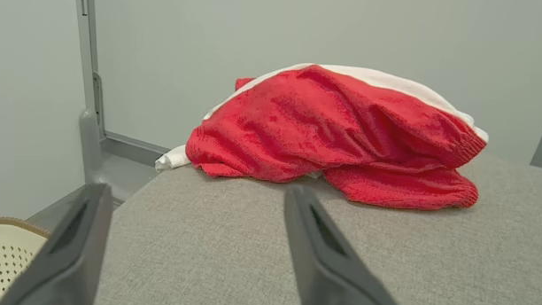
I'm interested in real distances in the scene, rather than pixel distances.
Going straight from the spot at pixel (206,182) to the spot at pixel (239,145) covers 5 cm.
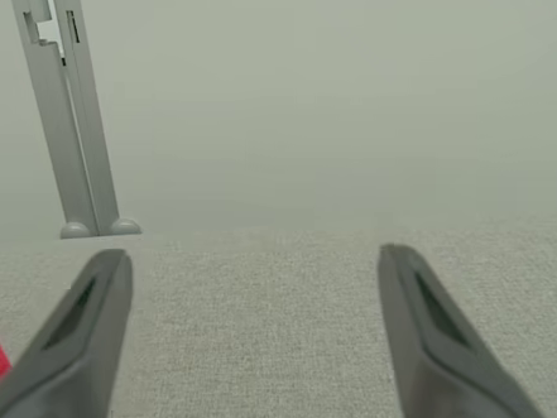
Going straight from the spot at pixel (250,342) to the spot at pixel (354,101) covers 46 cm.
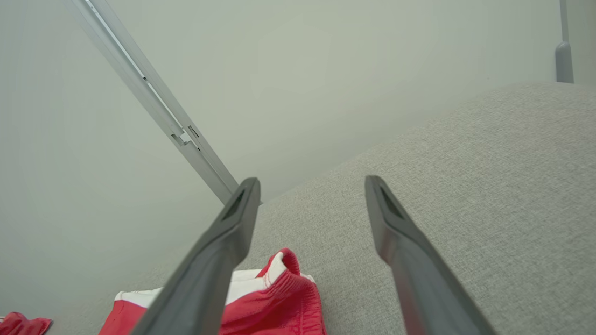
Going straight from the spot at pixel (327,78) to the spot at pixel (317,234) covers 46 cm.
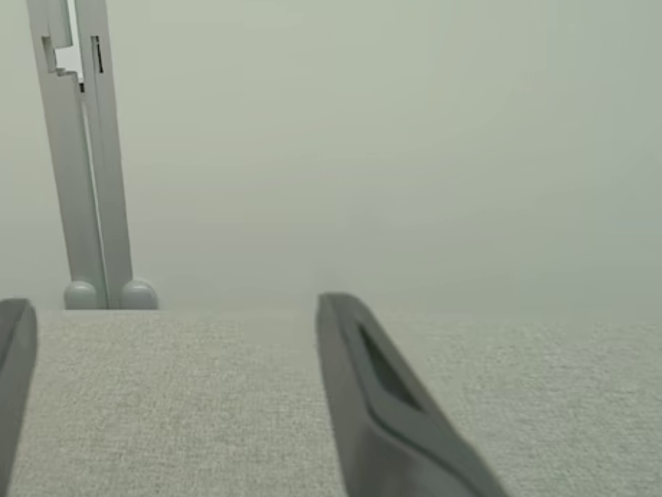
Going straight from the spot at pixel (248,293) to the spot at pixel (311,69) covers 24 cm.
